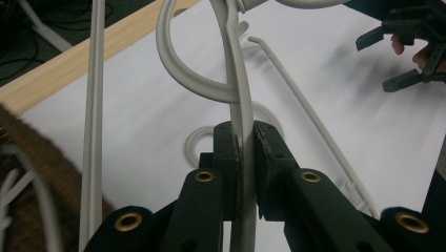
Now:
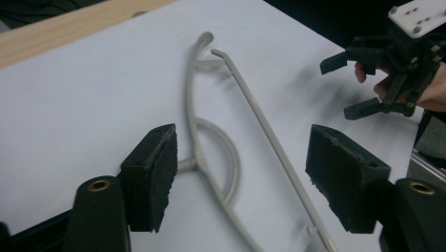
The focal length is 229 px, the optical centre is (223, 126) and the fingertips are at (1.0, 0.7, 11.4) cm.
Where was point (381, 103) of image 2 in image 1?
[420, 74]
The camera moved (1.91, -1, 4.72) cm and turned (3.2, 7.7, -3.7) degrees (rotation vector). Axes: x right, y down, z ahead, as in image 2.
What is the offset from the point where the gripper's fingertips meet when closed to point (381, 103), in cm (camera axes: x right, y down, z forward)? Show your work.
In image 1: (420, 74)
Lens distortion: small
Without the rotation = (420, 74) rotated by (-3.2, -7.7, 3.7) degrees = (372, 102)
Parallax in x = 372 - 381 = -9 px, too small to triangulate
Estimated depth ≈ 28.2 cm
Right of the camera ≈ 19.7 cm
Down from the camera ≈ -2.8 cm
Offset = (right, down, depth) - fingertips = (19.7, -2.8, 28.2) - (1.0, 0.7, 11.4) = (18.7, -3.5, 16.8) cm
Would closing now pinch that exact spot? no
